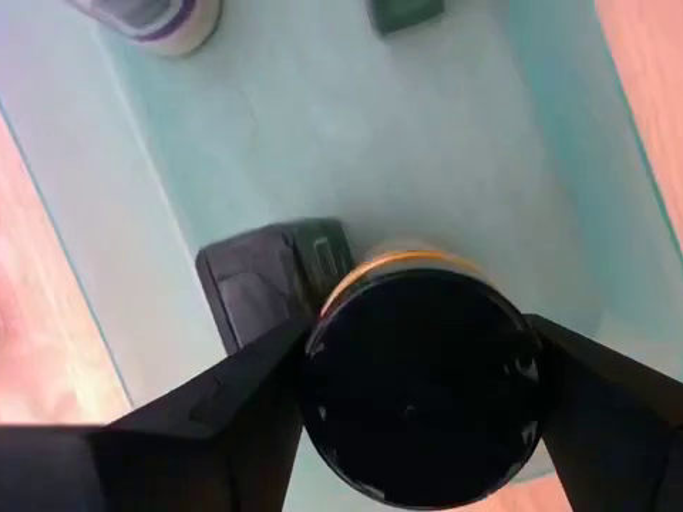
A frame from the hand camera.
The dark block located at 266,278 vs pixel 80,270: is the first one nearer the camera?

yes

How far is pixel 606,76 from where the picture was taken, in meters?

0.184m

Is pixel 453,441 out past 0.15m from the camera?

no

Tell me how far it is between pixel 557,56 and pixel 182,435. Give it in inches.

7.9in

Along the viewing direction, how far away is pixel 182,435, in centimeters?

5.6cm

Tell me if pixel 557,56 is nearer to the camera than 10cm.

no

